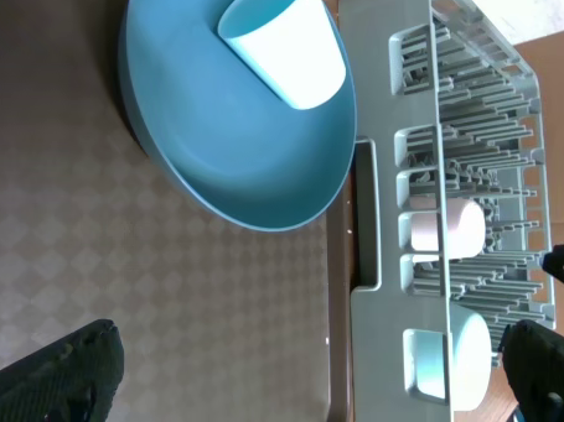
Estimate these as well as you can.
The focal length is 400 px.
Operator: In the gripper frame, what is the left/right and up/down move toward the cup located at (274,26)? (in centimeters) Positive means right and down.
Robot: (-2.5, -5.8)
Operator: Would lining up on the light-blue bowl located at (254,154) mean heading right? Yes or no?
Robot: No
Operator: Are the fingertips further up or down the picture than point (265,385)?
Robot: Up
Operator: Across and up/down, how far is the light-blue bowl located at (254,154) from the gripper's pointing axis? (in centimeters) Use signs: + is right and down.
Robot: (-4.5, 3.6)
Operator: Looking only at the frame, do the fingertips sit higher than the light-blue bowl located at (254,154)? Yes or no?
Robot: No
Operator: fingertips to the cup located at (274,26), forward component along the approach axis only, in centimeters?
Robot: 22.2
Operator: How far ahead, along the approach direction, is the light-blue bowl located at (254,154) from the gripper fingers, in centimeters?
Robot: 23.3
